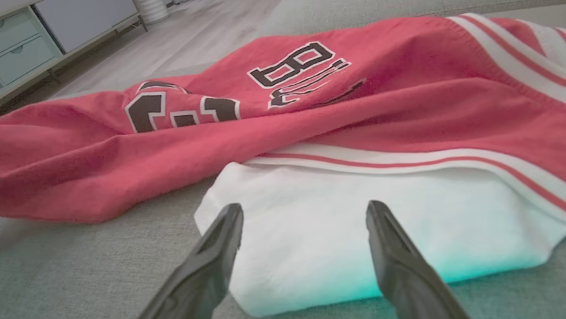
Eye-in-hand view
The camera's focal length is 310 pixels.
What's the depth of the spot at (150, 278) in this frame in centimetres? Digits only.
15.1

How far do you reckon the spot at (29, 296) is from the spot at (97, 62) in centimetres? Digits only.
273.6

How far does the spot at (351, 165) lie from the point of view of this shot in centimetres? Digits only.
15.7

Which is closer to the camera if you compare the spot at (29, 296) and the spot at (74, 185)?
spot at (29, 296)

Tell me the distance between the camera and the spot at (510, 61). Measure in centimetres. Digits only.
16.1

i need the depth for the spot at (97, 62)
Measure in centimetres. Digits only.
245.6

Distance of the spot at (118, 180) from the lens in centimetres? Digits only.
19.3

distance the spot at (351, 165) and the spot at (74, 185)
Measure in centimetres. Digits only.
17.2

